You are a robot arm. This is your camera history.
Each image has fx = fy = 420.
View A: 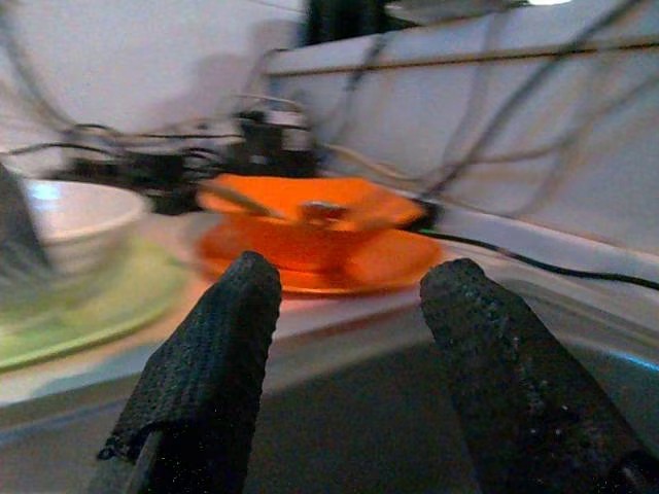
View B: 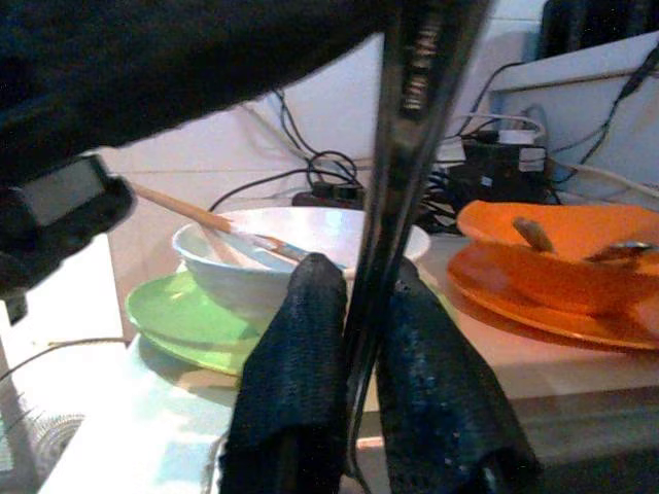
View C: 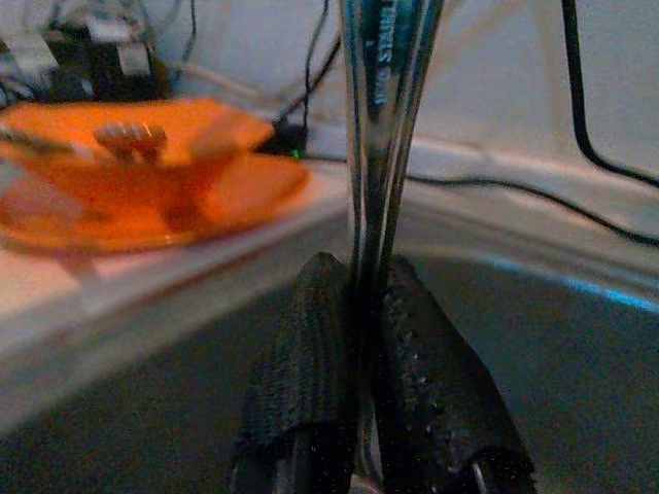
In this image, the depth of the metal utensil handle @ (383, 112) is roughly 7.2 cm.
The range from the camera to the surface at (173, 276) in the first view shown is 30.2 cm.
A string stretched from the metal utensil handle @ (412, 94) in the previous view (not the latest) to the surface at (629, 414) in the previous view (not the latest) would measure 23.3 cm.
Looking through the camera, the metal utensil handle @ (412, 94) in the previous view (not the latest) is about 6.0 cm away.
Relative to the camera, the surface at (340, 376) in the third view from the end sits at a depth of 23.9 cm.
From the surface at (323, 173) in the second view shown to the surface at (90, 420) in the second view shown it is 60.0 cm.
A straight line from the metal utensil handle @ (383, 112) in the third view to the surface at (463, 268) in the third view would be 21.9 cm long.
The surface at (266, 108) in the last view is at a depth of 46.3 cm.
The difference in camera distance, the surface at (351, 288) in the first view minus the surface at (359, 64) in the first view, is -26.3 cm.
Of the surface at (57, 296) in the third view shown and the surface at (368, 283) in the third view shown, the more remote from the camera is the surface at (57, 296) in the third view shown.
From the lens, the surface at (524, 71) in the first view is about 38.6 cm away.
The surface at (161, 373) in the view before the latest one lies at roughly 24.1 cm from the camera.
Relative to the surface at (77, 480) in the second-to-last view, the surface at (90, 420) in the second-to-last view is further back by 3.4 cm.
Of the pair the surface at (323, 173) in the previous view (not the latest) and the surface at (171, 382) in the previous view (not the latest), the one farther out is the surface at (323, 173) in the previous view (not the latest).
